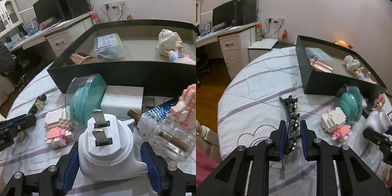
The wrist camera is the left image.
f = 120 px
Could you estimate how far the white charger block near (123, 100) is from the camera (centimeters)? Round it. Approximately 14 centimeters.
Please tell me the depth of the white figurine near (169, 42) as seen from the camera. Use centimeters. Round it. Approximately 19 centimeters.
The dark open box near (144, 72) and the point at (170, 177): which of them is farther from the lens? The dark open box near (144, 72).
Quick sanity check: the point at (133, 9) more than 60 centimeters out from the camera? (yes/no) Yes.
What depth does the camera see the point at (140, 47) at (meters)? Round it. Approximately 0.27 meters.
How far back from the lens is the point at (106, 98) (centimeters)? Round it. Approximately 15 centimeters.
